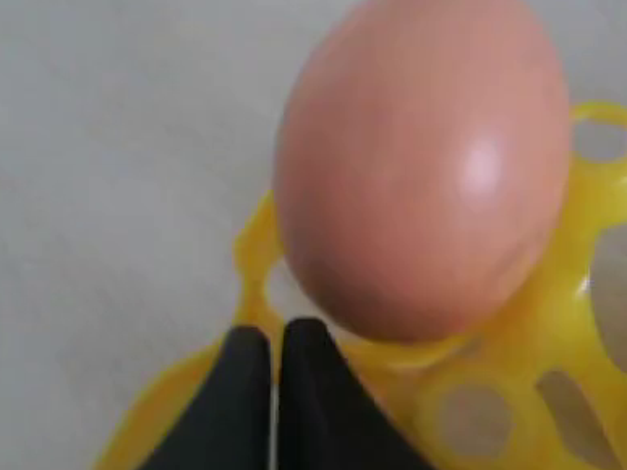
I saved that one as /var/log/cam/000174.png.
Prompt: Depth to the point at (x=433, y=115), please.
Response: Close to 10.6 centimetres.

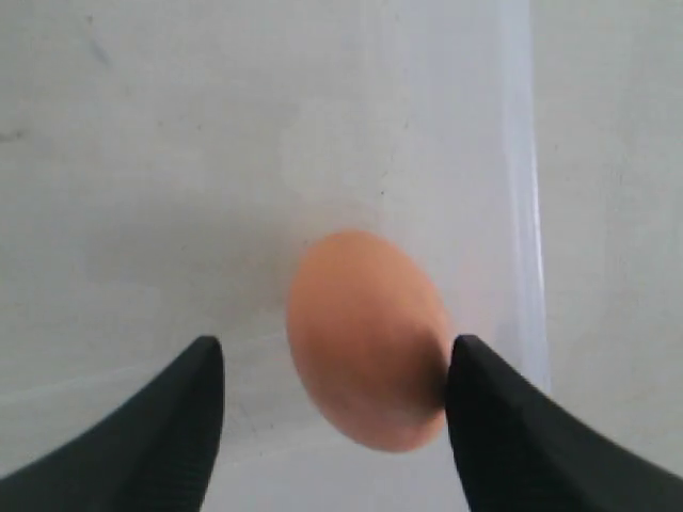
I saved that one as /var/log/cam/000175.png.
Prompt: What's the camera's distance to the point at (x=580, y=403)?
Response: That's 18.5 centimetres.

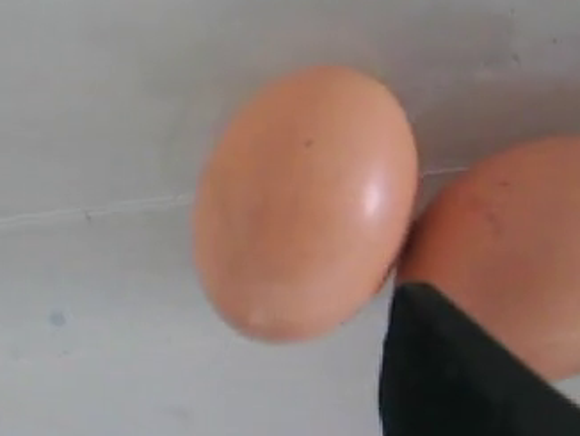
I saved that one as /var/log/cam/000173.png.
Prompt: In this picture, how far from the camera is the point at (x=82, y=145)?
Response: Roughly 20.7 centimetres.

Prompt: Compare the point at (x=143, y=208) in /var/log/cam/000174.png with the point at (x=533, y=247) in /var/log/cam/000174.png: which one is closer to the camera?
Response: Looks like the point at (x=533, y=247) in /var/log/cam/000174.png.

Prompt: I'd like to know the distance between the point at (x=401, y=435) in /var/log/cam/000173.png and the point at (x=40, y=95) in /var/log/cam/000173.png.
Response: 12.7 centimetres

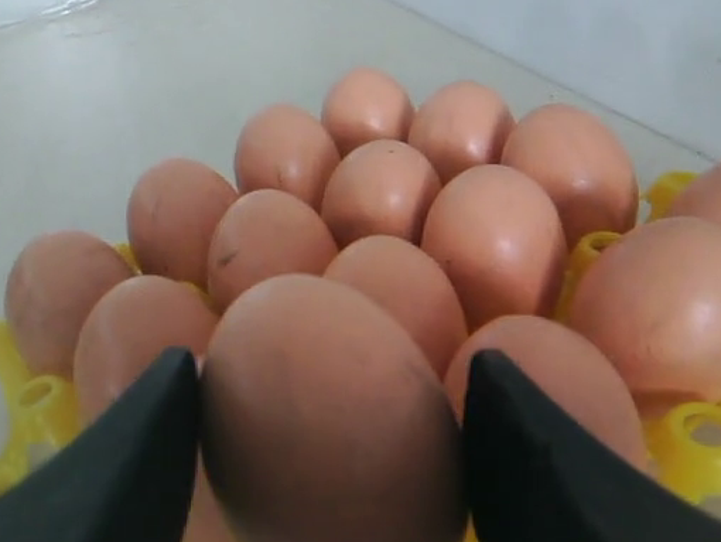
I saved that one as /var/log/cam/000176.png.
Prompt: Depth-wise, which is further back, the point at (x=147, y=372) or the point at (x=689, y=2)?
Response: That would be the point at (x=689, y=2).

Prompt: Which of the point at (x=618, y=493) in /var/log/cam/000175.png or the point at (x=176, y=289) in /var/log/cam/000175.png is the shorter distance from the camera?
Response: That would be the point at (x=618, y=493) in /var/log/cam/000175.png.

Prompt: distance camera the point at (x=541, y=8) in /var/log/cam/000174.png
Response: I'd estimate 20.0 centimetres.

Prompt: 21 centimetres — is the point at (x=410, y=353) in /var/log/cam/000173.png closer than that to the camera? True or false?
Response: True

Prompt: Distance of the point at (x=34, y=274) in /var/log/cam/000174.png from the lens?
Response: That's 19.2 centimetres.

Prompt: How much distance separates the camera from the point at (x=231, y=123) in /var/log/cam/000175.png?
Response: Estimated at 14.9 centimetres.

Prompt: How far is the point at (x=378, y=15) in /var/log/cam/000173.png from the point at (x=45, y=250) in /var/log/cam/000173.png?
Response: I get 10.1 centimetres.

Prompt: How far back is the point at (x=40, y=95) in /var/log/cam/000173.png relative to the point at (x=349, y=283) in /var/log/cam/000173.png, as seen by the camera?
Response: 3.7 centimetres, approximately.

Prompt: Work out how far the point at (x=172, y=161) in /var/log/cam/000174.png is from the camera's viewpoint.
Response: 20.0 centimetres.

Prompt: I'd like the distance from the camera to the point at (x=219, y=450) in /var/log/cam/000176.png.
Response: Its depth is about 10.5 centimetres.

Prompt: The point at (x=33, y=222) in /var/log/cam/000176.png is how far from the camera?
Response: That's 38.1 centimetres.

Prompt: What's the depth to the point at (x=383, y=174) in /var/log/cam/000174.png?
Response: Looks like 10.6 centimetres.

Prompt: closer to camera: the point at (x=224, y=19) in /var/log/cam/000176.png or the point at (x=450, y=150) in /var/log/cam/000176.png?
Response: The point at (x=450, y=150) in /var/log/cam/000176.png is nearer the lens.

